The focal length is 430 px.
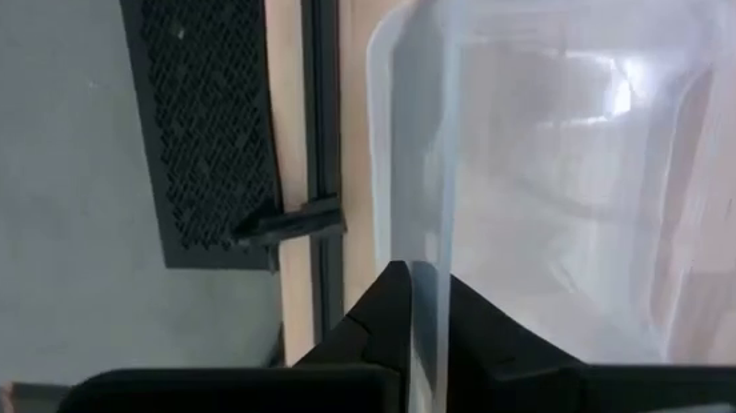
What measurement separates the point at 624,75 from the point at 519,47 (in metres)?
0.066

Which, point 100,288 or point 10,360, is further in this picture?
point 10,360

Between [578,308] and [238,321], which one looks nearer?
[578,308]

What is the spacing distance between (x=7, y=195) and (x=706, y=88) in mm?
1669

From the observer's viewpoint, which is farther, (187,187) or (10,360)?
(10,360)

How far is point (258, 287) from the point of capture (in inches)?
49.25

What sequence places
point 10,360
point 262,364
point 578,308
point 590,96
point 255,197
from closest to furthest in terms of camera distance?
point 590,96 → point 578,308 → point 255,197 → point 262,364 → point 10,360

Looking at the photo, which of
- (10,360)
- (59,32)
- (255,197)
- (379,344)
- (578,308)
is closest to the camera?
(379,344)

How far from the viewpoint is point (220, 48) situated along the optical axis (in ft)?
1.764

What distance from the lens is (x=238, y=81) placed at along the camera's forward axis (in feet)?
1.795

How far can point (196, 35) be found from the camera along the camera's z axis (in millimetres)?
537

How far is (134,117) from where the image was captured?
3.813 ft

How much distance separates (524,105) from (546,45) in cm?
3.7

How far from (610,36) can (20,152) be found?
60.16 inches

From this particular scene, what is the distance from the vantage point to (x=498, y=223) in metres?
0.293

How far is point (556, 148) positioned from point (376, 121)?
0.384 ft

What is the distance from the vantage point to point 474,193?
0.288 metres

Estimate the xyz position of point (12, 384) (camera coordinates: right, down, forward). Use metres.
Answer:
(-1.294, 0.649, 1.565)

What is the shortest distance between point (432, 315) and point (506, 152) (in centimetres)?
21.7

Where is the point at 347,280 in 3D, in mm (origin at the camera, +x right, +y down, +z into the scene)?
(-15, 54, 317)

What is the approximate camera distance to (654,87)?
0.260 meters

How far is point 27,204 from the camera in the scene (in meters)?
1.304

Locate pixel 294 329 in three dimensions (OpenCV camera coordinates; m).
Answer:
(-0.057, 0.095, 0.332)
